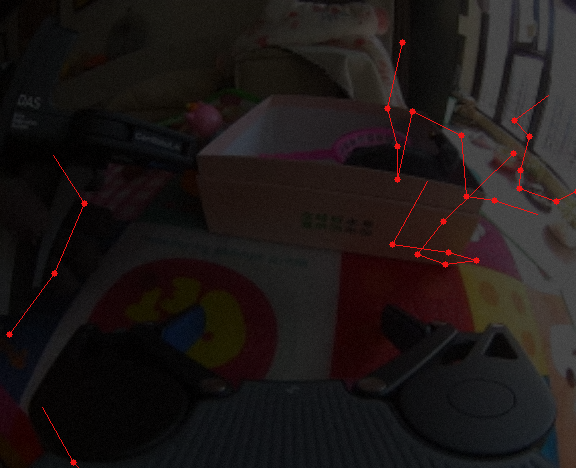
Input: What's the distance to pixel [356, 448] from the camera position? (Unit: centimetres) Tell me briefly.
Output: Around 3.6 centimeters.
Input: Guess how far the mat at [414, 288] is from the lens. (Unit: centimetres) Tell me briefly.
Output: Close to 16.6 centimeters.
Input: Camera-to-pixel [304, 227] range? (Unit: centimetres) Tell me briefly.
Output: About 18.6 centimeters.
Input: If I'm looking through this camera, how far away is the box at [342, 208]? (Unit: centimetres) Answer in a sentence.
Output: The camera is 16.8 centimeters from the box at [342, 208].
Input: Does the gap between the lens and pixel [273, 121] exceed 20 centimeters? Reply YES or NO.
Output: YES.
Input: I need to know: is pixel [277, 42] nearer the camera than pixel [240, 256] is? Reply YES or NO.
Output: NO.
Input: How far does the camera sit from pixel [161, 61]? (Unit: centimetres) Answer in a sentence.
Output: That's 87.5 centimeters.
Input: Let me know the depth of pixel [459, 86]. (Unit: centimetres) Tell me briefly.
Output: 246.8 centimeters, roughly.
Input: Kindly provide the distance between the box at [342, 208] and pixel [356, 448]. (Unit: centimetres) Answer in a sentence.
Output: It's about 14.6 centimeters.
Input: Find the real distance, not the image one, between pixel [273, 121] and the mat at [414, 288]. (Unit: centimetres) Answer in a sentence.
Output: It comes to 25.9 centimeters.
